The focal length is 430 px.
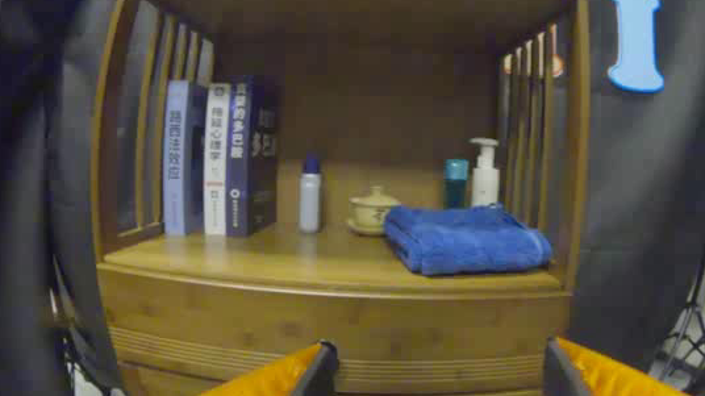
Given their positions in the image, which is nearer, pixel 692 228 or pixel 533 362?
pixel 533 362

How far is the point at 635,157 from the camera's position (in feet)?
2.599

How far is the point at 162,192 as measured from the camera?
60.6 centimetres

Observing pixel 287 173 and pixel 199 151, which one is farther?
pixel 287 173

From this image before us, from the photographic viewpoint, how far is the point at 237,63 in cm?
76.1

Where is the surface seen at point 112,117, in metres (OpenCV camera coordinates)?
(-0.300, -0.106, 0.462)

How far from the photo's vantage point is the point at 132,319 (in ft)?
1.459

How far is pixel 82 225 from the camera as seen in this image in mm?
759

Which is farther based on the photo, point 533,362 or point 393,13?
point 393,13

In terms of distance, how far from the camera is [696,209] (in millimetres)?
828

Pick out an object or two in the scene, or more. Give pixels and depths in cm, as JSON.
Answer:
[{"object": "pump bottle", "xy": [486, 173], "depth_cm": 67.2}, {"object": "bench", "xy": [275, 259], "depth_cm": 52.0}, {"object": "small bottle", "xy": [309, 194], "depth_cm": 68.1}, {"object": "folded blue towel", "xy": [466, 240], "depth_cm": 46.2}, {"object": "lidded cup", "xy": [374, 209], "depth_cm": 65.9}, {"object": "wooden cabinet", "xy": [336, 328], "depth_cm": 42.9}]

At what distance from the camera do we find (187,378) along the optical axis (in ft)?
1.465

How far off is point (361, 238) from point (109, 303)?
375 millimetres

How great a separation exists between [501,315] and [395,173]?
0.410 meters

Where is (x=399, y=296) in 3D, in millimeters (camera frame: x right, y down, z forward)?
(44, 115, 425)

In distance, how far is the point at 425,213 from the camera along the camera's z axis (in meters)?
0.564

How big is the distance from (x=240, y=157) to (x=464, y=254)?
36.1cm

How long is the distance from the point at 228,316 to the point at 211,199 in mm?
255
